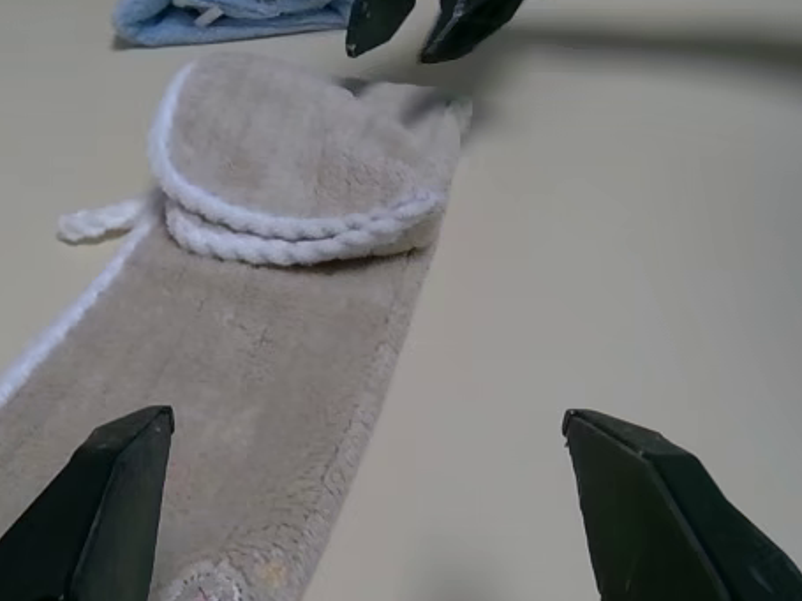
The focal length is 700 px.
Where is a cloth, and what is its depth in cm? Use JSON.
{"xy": [281, 168], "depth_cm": 29.8}
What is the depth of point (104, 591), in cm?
8.5
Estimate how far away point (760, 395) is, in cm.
21.3
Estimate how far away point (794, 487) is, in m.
0.189
